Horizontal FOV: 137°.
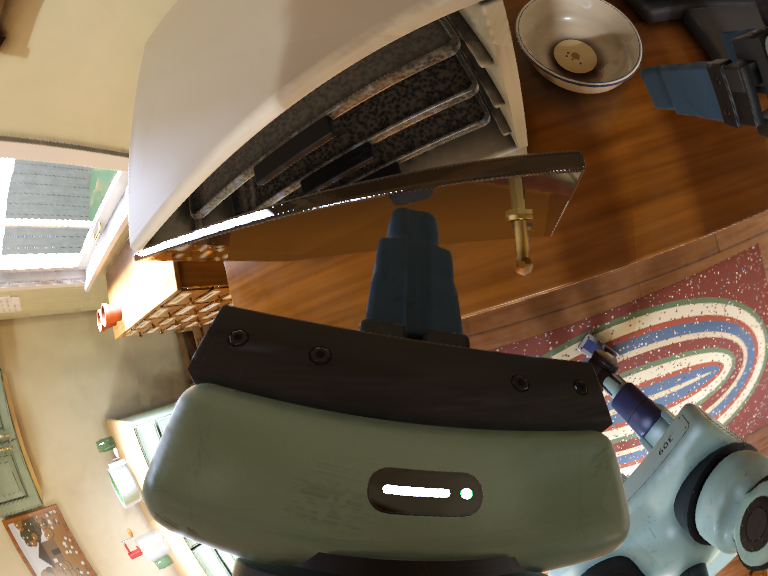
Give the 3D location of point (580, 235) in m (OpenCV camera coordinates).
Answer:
(0.215, -0.057, 0.303)

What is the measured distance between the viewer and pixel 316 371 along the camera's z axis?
0.059m

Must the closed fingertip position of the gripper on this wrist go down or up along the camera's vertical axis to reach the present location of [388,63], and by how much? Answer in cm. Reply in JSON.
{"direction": "up", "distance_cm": 13.2}

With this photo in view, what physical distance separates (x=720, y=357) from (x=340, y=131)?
4.879 ft

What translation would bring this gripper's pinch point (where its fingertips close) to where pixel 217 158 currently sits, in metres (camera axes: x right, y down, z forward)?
(-0.115, -0.055, 0.019)

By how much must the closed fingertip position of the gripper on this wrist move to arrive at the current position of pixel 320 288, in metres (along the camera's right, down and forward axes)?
(-0.104, 0.026, 0.309)

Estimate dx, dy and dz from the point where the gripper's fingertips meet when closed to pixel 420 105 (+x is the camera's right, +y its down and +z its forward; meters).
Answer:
(0.019, -0.129, 0.090)

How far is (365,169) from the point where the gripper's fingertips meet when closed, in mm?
214

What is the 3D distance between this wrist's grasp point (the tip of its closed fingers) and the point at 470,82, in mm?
169

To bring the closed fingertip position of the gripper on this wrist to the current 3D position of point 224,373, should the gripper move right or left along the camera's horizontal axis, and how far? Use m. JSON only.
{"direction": "left", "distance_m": 0.042}

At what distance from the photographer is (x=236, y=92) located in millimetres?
154

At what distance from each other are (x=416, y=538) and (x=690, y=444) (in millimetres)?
503

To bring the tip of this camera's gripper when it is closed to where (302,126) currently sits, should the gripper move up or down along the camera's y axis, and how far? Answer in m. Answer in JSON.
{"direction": "up", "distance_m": 0.100}

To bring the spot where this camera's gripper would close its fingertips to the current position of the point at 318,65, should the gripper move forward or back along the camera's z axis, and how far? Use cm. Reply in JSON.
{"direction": "back", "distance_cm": 2.3}

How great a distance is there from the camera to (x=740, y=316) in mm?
687

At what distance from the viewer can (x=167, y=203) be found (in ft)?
0.641

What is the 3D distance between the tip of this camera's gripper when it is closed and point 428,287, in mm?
57

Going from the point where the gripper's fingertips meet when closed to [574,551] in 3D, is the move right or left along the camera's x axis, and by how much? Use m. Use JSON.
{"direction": "right", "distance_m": 0.022}

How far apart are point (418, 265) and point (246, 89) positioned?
147mm

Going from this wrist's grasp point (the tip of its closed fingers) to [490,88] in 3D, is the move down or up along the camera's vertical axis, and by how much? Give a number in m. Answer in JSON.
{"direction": "up", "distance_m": 0.137}
